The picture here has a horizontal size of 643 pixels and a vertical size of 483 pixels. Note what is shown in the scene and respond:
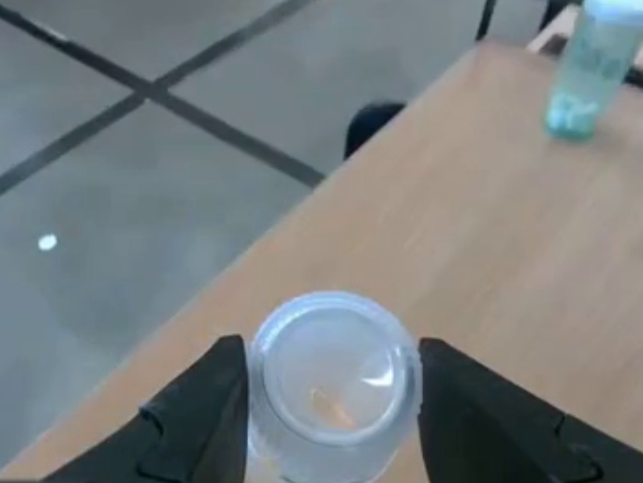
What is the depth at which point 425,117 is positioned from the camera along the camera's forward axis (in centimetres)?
28.1

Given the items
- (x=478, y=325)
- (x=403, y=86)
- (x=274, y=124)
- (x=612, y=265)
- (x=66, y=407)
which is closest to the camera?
(x=478, y=325)

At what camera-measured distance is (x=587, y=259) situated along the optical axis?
22.5cm

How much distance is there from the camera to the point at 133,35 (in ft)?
7.447

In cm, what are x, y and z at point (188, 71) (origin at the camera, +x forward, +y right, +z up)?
(211.2, -47.9, 60.6)

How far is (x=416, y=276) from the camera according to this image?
0.217 m

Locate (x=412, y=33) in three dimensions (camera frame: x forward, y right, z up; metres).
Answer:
(2.296, 0.343, 0.789)

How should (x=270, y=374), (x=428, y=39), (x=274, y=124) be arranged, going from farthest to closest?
1. (x=428, y=39)
2. (x=274, y=124)
3. (x=270, y=374)

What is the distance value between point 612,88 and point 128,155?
171.5cm

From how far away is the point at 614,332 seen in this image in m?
0.204

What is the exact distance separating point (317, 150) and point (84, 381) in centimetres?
96.0

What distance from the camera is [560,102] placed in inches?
10.56

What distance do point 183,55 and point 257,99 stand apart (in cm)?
40.5

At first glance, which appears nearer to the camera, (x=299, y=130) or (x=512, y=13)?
(x=299, y=130)

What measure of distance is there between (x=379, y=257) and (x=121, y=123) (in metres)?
1.863

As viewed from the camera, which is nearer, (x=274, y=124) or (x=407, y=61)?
(x=274, y=124)

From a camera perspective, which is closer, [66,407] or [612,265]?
[612,265]

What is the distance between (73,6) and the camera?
2423 millimetres

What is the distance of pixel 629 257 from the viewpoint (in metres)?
0.226

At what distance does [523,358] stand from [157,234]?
4.860 feet

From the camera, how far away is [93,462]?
6.0 cm

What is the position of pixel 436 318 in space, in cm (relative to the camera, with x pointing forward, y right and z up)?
(20.6, 3.9, -2.7)

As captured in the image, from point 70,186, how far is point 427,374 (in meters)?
1.791
